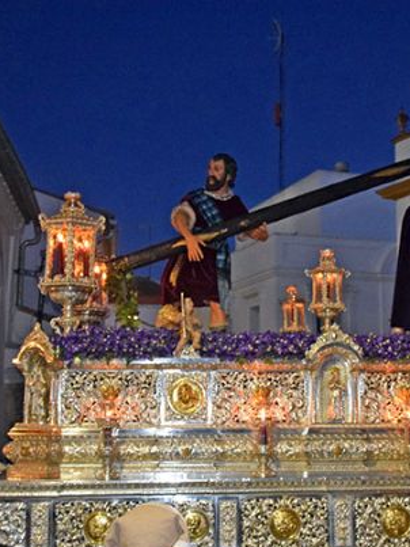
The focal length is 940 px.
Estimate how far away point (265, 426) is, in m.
8.594
